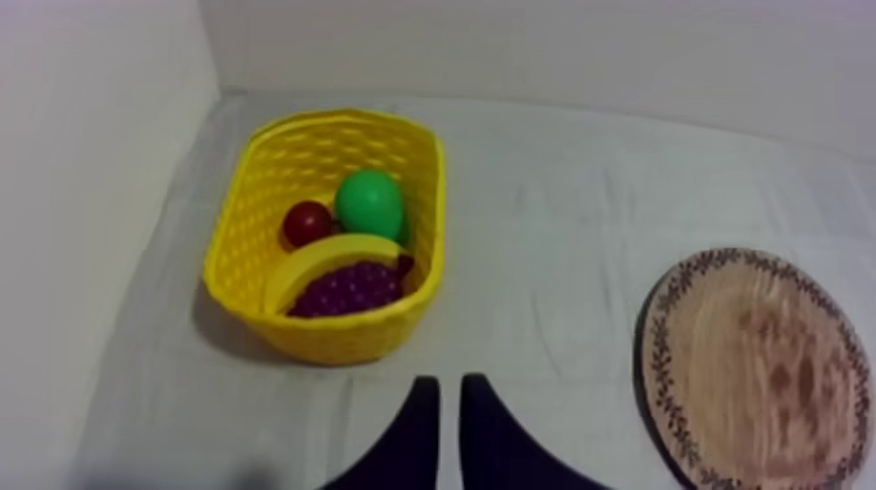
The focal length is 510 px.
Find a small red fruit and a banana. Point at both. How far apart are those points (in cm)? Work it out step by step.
Small red fruit: pixel (308, 223), depth: about 45.0 cm
Banana: pixel (339, 250), depth: about 44.3 cm
Gap in the image plane: about 4.0 cm
Depth gap = 45.0 - 44.3 = 0.7 cm
Distance = sqrt(gap in the image plane^2 + depth gap^2) = sqrt(4.0^2 + 0.7^2) = 4.1 cm
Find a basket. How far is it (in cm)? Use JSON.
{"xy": [312, 146], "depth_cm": 47.4}
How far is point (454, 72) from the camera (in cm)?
61.5
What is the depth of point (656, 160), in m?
0.569
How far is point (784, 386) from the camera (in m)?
0.393
